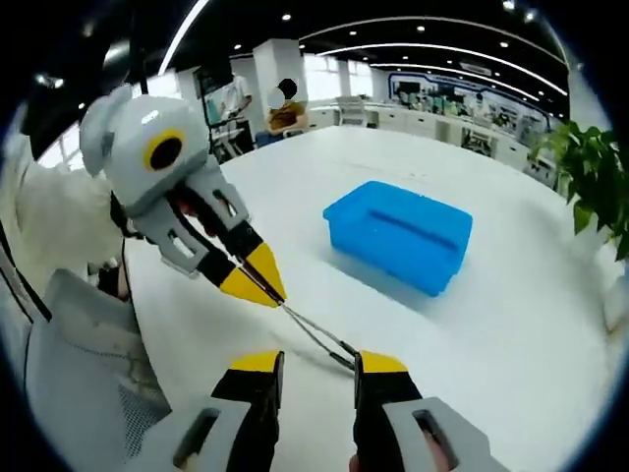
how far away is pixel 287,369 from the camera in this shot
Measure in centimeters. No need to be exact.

16cm

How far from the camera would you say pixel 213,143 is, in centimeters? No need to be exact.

177cm

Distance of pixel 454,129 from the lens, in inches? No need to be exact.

111in

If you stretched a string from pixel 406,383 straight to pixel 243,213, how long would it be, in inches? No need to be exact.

6in

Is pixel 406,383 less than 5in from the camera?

yes

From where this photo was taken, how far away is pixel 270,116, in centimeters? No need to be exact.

202cm

